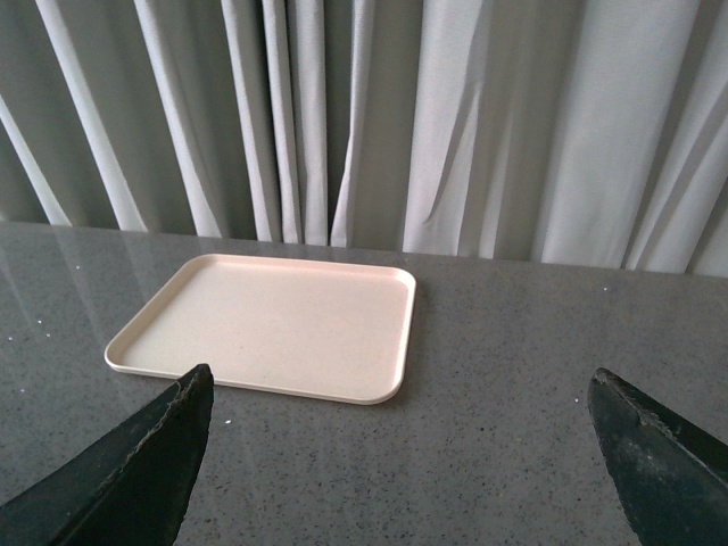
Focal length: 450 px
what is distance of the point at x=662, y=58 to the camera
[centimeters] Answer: Roughly 43.7 centimeters.
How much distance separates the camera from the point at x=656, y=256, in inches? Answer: It's about 22.6 inches away.
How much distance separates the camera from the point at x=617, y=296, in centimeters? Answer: 54.9 centimeters or so.
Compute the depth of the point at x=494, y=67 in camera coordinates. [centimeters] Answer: 47.4 centimeters or so.
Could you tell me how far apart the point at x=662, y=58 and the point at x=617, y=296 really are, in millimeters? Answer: About 262 millimeters, straight-line.
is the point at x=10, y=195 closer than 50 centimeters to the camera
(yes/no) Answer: No
